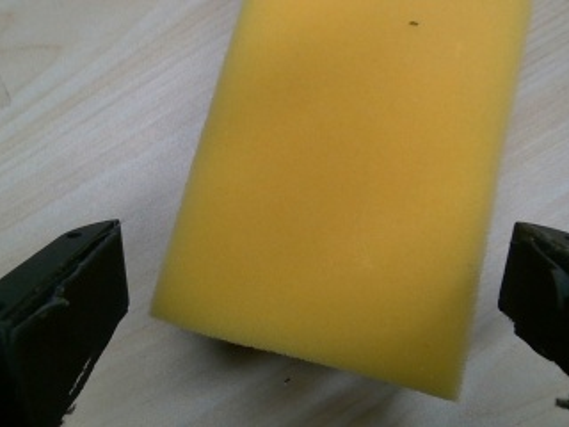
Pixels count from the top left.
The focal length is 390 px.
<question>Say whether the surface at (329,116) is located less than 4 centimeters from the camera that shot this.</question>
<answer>Nope</answer>
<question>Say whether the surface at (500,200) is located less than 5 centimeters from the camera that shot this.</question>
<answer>Nope</answer>
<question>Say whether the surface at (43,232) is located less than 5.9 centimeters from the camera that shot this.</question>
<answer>Nope</answer>
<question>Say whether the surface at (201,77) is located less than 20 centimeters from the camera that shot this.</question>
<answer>Yep</answer>
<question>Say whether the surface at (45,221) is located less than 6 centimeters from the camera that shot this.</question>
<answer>Nope</answer>
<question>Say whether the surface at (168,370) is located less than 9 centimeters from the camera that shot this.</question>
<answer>Nope</answer>
